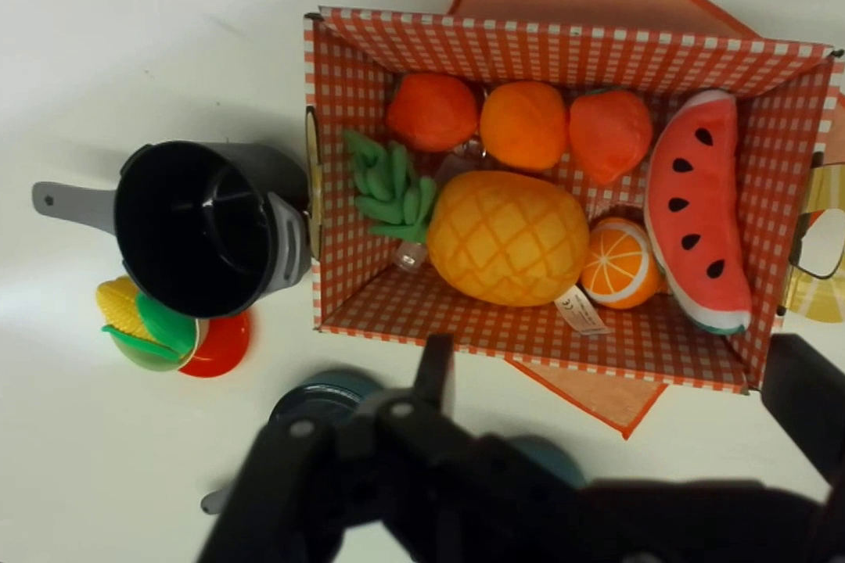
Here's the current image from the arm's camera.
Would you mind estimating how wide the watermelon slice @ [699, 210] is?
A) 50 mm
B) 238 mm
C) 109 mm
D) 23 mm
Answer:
A) 50 mm
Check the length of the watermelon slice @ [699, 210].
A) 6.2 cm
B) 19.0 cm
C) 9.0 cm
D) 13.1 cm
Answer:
D) 13.1 cm
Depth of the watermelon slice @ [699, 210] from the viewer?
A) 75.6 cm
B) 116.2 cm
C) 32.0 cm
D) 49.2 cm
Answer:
C) 32.0 cm
